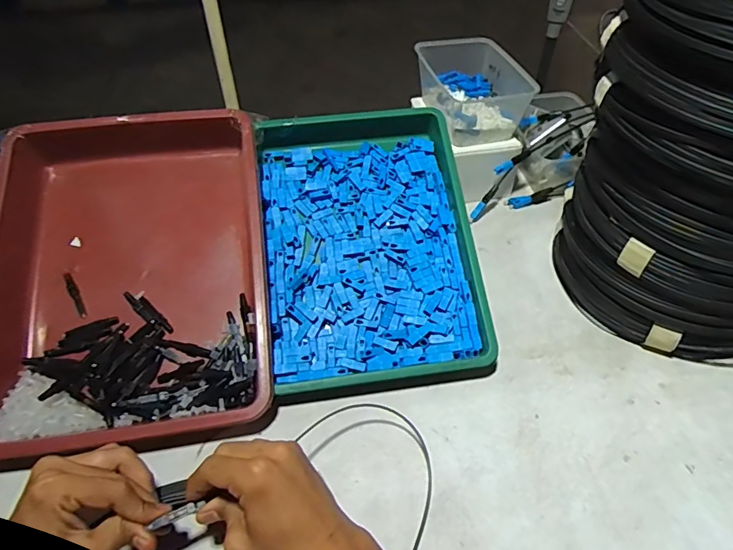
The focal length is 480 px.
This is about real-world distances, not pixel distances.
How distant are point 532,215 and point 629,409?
0.292m

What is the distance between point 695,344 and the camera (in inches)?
18.82

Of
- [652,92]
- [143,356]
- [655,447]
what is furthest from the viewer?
[143,356]

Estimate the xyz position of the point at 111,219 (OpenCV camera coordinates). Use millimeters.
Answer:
(-291, -63, 554)

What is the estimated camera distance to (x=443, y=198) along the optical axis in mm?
558

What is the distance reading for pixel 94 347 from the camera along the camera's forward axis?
48.8 centimetres

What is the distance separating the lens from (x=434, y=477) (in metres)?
0.424

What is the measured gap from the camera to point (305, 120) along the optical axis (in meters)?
0.569

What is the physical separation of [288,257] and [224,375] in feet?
0.464

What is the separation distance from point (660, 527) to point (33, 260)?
633mm

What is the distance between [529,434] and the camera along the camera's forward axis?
1.479 feet

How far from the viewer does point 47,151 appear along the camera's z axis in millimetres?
538

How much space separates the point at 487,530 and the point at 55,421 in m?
0.400

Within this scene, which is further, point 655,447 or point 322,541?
point 655,447

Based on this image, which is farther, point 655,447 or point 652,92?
point 655,447

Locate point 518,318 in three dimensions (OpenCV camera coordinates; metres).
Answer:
(0.173, 0.049, 0.540)

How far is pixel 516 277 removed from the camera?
0.585m

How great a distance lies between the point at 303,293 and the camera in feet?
1.684

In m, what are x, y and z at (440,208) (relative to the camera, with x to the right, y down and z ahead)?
(0.087, -0.078, 0.552)

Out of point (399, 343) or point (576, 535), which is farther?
point (399, 343)

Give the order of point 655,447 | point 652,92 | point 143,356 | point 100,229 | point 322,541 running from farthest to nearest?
1. point 100,229
2. point 143,356
3. point 655,447
4. point 652,92
5. point 322,541

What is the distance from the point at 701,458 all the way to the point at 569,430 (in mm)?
116

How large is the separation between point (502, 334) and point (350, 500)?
234 mm
